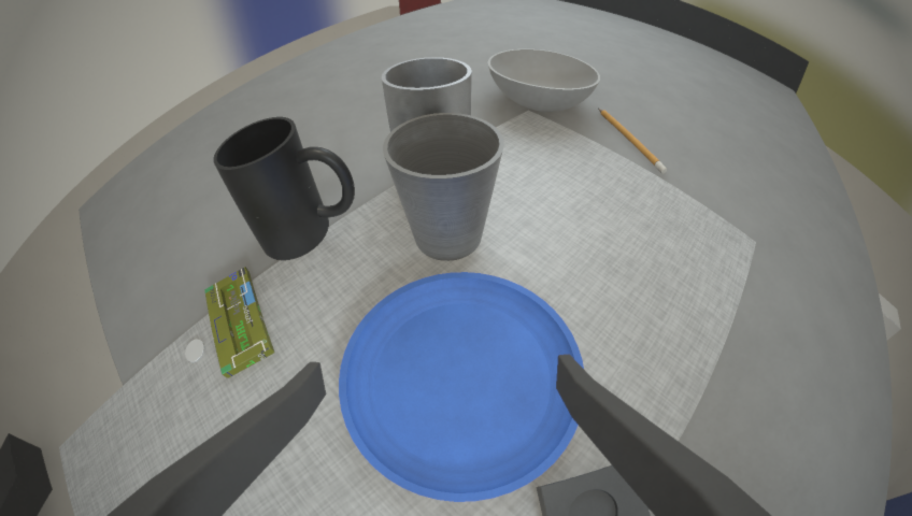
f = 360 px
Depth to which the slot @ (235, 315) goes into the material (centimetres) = 0.7
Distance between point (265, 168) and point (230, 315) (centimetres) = 12.2
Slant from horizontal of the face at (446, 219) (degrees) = 82
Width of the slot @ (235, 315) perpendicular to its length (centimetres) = 1.6
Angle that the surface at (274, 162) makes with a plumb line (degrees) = 0
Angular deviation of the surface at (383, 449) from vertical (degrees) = 62
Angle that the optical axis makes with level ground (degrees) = 52
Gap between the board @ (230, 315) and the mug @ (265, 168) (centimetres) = 2.2
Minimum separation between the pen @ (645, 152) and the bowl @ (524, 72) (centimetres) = 2.8
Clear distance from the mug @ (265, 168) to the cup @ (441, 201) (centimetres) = 3.5
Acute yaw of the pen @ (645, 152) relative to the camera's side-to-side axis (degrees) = 74
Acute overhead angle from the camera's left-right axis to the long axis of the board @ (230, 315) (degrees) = 56
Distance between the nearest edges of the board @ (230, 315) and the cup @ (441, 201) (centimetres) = 13.3
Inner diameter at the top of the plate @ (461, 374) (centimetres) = 14.2
